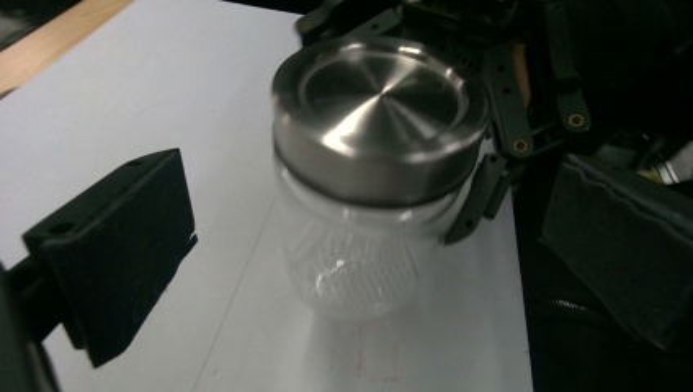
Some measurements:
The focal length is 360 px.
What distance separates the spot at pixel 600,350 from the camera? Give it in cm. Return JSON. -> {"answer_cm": 23.6}
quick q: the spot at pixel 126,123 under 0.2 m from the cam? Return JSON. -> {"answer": false}
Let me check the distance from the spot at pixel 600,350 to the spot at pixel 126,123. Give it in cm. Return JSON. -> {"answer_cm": 43.4}
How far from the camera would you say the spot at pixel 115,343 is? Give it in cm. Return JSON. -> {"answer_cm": 6.3}
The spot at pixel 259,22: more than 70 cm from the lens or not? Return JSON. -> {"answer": false}
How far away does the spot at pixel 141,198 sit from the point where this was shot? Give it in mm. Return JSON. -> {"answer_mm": 68}
